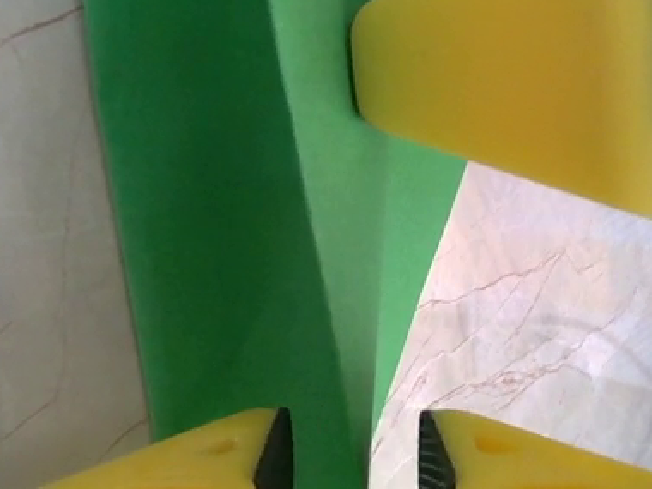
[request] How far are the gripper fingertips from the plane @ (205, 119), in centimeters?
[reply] 4.9
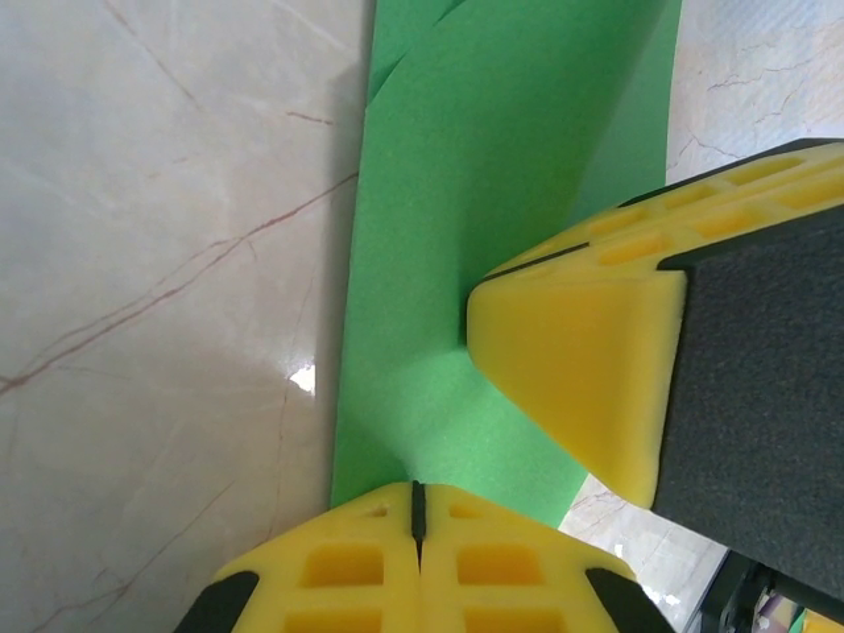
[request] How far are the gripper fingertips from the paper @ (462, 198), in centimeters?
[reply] 5.6
